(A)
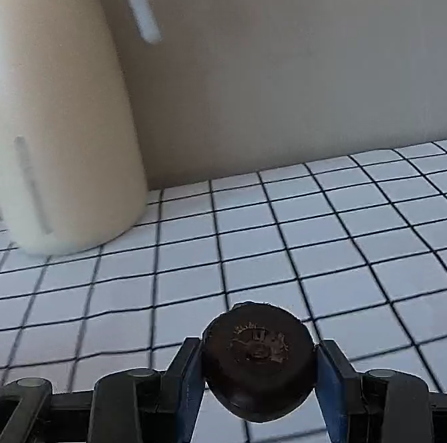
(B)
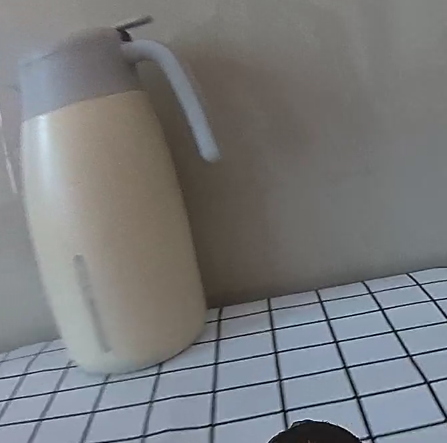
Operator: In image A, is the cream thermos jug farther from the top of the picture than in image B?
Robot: no
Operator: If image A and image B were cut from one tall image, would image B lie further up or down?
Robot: up
